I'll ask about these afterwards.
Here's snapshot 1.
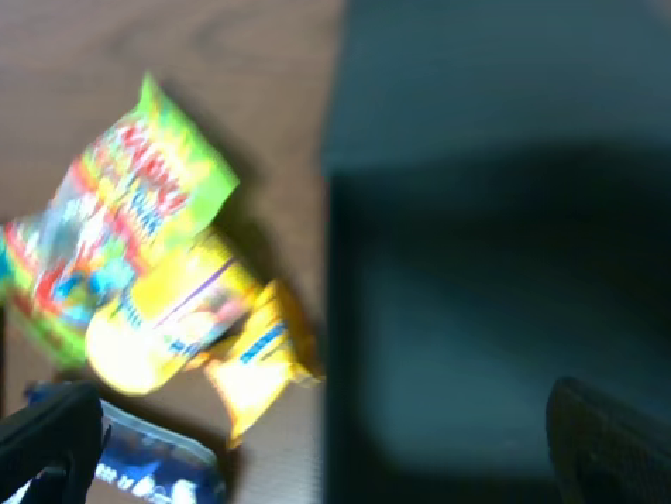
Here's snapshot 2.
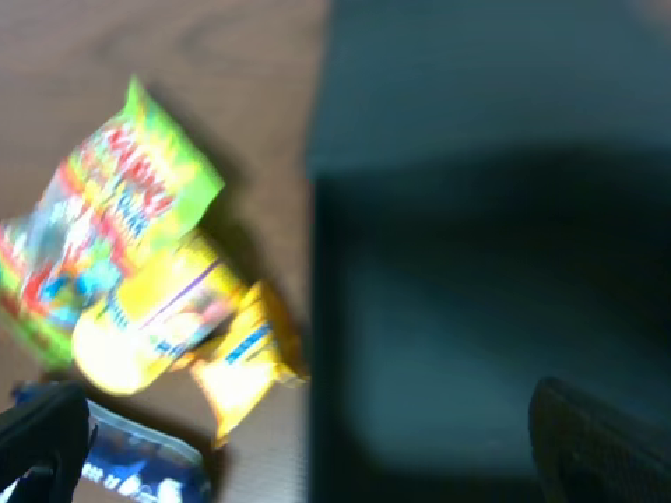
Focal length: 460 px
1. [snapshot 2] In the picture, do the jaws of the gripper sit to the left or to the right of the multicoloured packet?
Right
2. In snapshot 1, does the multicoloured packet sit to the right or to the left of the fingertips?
Left
